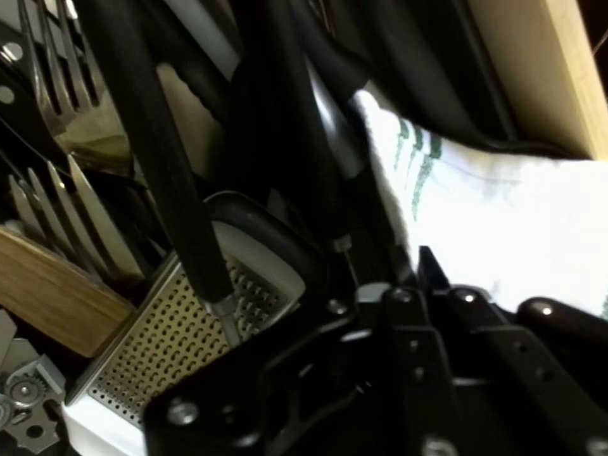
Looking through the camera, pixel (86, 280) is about 21 cm away.
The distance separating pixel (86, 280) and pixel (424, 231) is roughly 15 cm.
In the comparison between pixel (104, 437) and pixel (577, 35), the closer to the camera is pixel (577, 35).
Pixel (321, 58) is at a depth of 19 cm.
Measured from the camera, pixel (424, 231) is 18 cm away.
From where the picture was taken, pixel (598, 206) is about 18 cm away.
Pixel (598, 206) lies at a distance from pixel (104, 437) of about 26 cm.
